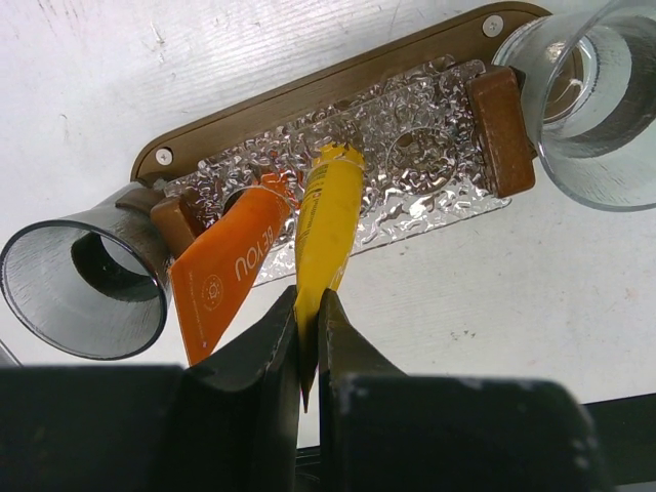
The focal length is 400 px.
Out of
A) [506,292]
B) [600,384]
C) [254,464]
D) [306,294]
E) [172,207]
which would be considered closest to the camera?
[254,464]

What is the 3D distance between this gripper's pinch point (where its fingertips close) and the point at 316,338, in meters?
0.054

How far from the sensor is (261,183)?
21.3 cm

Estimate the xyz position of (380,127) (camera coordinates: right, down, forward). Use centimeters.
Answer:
(2.7, -6.0, 19.5)

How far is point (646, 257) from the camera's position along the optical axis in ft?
1.051

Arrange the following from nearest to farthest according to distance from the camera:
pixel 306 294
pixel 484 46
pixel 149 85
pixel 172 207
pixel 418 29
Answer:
pixel 306 294, pixel 172 207, pixel 484 46, pixel 418 29, pixel 149 85

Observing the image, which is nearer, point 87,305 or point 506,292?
point 87,305

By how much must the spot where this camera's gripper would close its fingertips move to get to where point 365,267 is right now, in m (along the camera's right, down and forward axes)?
(0.038, -0.003, 0.190)

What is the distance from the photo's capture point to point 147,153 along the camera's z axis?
276 millimetres

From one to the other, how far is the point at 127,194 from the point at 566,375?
407 millimetres

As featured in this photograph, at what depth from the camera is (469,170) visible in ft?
0.650

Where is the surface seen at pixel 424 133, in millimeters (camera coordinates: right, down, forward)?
(47, -56, 193)

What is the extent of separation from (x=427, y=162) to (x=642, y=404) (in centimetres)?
37.9

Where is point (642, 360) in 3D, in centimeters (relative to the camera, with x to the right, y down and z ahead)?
(29.3, 10.2, 36.8)

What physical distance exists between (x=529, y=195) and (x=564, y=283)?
0.295ft

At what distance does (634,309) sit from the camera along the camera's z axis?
343 millimetres

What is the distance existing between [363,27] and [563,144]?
5.59 inches

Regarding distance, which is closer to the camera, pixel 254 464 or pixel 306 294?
pixel 254 464

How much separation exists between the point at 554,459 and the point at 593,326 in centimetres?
39.7

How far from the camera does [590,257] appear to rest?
32.4 cm

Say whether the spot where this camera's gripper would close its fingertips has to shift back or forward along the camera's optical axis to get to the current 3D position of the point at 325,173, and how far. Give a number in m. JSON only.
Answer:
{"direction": "forward", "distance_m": 0.043}

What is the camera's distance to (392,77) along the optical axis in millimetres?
234

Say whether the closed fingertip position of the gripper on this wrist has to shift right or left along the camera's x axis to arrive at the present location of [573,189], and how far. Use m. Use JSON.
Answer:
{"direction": "right", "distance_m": 0.107}

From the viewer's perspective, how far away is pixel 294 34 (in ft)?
0.858

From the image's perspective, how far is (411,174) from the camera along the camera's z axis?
0.204 meters

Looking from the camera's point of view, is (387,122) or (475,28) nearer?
(387,122)

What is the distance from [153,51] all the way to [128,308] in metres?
0.172
